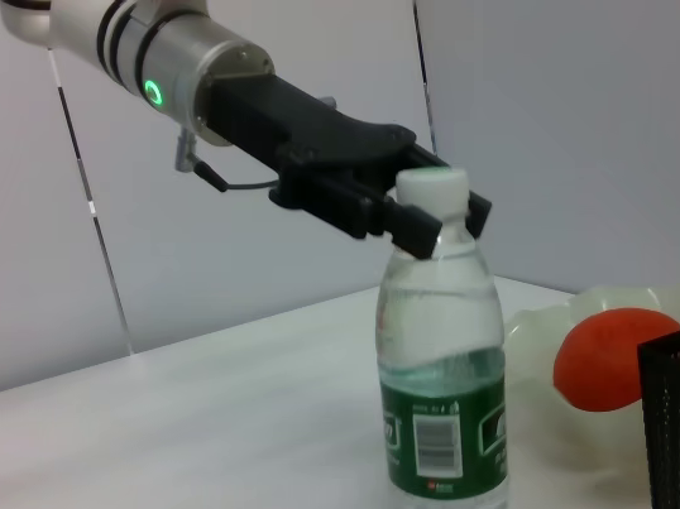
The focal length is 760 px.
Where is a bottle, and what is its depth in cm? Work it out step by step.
Location: (441, 327)
Endpoints: (378, 362), (503, 359)
Size in pixels = √((503 − 378)² + (362 − 359)²) = 125 px
Physical size ≈ 5.9 cm
Distance from the camera = focal length × physical size ÷ size in pixels = 760 × 5.9 ÷ 125 = 35.9 cm
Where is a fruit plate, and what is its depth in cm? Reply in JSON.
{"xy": [575, 436], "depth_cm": 43.5}
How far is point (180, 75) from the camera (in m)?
0.382
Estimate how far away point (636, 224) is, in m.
0.673
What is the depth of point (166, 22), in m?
0.389
